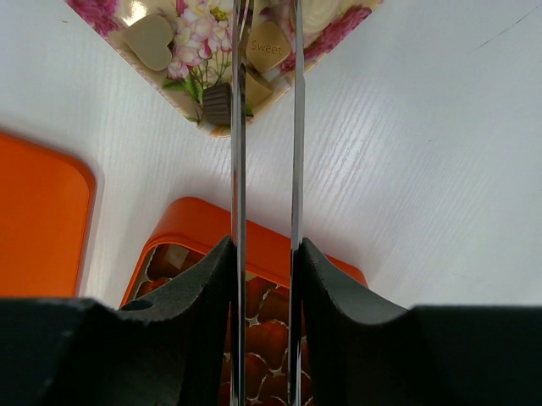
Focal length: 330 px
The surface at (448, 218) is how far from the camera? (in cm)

26cm

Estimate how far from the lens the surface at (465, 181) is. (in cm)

25cm

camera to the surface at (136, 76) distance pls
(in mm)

215mm

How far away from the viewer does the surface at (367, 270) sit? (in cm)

29cm

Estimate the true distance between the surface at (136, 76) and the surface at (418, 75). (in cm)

18cm

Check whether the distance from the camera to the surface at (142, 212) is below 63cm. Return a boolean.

true

